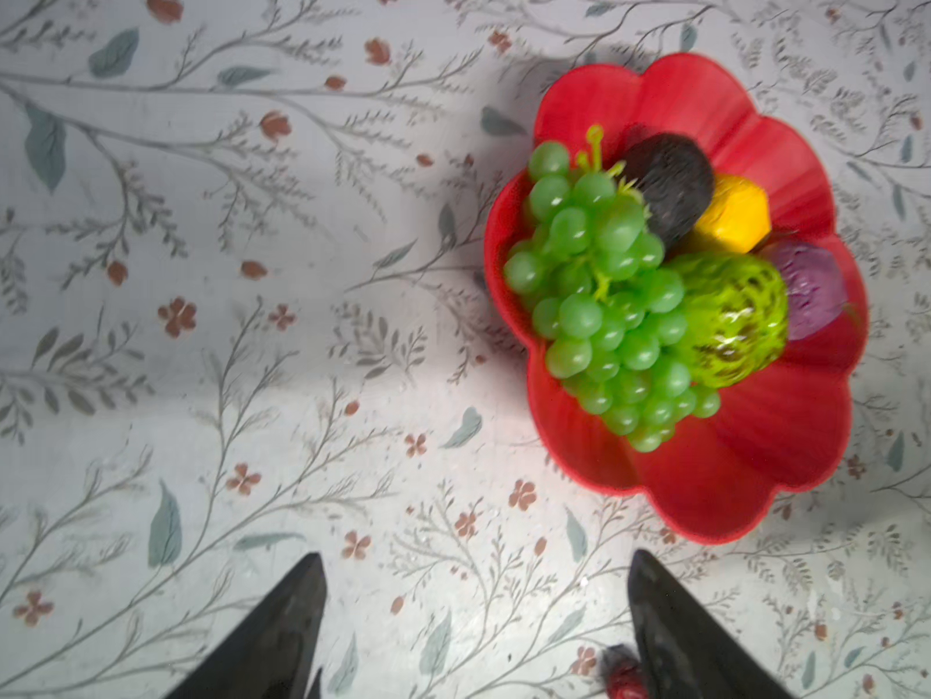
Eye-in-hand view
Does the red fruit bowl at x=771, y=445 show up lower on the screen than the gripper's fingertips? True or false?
false
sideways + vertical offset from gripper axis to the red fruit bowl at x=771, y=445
18.6 centimeters to the right and 7.0 centimeters down
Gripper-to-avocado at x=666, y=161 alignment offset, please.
10.5 centimeters to the right and 7.8 centimeters up
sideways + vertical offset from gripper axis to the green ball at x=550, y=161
3.7 centimeters to the right and 7.9 centimeters up
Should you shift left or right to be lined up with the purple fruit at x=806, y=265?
right
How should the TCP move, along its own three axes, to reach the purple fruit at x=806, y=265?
19.3 centimeters to the right, 2.7 centimeters up and 15.7 centimeters forward
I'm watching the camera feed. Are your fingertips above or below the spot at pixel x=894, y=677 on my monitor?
above
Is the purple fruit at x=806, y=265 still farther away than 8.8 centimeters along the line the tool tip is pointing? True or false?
true
